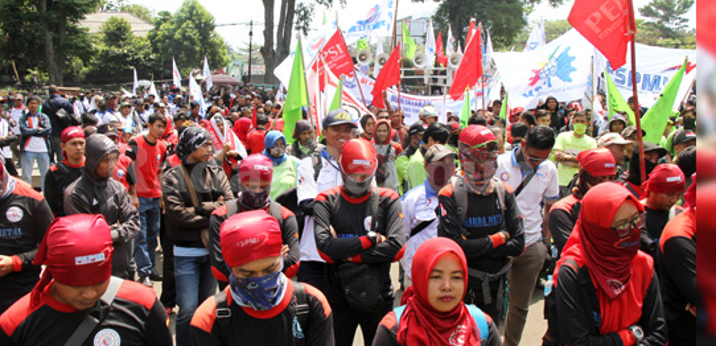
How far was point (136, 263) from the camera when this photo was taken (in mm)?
6111

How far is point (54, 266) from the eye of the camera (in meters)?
2.20

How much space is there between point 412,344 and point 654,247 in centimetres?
189

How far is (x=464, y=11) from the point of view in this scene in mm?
37289

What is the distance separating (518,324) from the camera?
442 cm

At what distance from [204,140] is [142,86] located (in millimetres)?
28084

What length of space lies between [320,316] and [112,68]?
40007 millimetres

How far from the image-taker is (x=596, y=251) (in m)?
2.75

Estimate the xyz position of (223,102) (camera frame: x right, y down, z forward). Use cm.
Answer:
(-483, -254, 2081)

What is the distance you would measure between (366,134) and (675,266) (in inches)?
182

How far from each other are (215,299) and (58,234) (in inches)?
26.7

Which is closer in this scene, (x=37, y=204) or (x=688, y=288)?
(x=688, y=288)

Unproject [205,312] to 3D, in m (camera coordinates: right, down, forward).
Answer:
(-0.65, 0.59, 2.44)

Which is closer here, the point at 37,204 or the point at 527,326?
the point at 37,204

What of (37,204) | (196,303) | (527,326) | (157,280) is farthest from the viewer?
(157,280)

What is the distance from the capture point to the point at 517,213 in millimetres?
3890

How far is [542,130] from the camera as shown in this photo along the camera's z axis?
4.65m

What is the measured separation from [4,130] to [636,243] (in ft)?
34.0

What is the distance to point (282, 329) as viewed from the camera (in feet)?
8.08

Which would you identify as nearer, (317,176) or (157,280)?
(317,176)

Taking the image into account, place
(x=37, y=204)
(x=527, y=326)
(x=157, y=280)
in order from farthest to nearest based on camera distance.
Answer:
(x=157, y=280) > (x=527, y=326) > (x=37, y=204)

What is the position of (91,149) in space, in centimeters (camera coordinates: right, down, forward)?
(-185, -16, 399)
